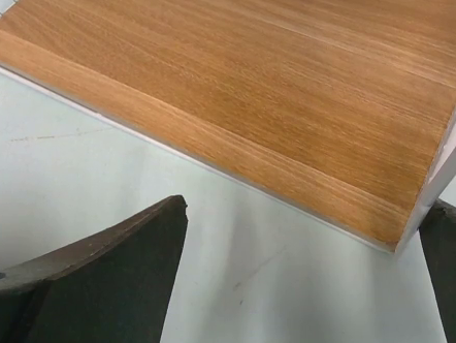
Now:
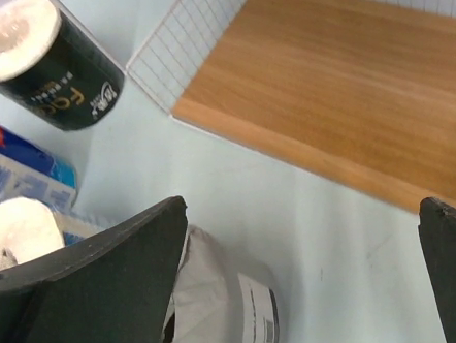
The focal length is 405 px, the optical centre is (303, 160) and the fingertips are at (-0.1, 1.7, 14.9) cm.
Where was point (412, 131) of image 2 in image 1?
[333, 95]
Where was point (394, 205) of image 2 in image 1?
[296, 203]
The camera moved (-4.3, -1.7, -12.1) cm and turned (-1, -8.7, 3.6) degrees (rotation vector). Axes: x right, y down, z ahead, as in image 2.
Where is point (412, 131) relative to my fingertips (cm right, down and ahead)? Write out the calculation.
Match in image 1: (333, 95)
Lens distortion: small
Corrected for the turn = (333, 95) rotated by (1, 8.7, -3.6) degrees = (392, 82)
Shift in y = 82 − 131 = -49 px
Pixels from centre = 82 − 160 = -78 px
Depth = (focal length × move down − pixels from centre × move ahead) / shift = (405 × (-1.7) − (-78) × (-12.1)) / (-49) = (-688.5 − 943.8) / (-49) = -1632.3 / (-49) = 33.3 cm
Right of the camera = (x − centre x) × depth / focal length = (412 − 303) × 33.3 / 405 = 9.0 cm
Down from the camera = (y − centre y) × depth / focal length = (131 − 160) × 33.3 / 405 = -2.4 cm
From the fingertips = (right, down, depth) − fingertips = (9.0, -2.4, 33.3) − (-0.1, 1.7, 14.9) = (9.1, -4.1, 18.4) cm
Between the fingers? no
